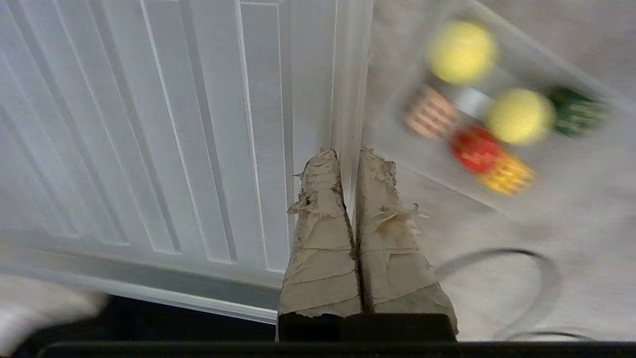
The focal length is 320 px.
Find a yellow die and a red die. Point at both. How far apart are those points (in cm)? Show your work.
Yellow die: at (509, 178), depth ≈ 43.0 cm
Red die: at (475, 148), depth ≈ 42.0 cm
Difference across the image ≈ 6.5 cm
Depth difference = 43.0 − 42.0 = 1.0 cm
Total distance = √(difference across the image² + depth difference²) = √(6.5² + 1.0²) = 6.6 cm
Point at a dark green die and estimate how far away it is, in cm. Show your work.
Pixel: (579, 110)
Edge pixels: (564, 134), (582, 95)
Size in the image = √((582 − 564)² + (134 − 95)²) = 43 px
True size ≈ 5.0 cm
Depth = focal length × true size ÷ size in the image = 320 × 5.0 ÷ 43 = 37.2 cm
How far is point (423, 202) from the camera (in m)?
0.468
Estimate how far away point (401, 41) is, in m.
0.362
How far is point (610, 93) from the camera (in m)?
0.388
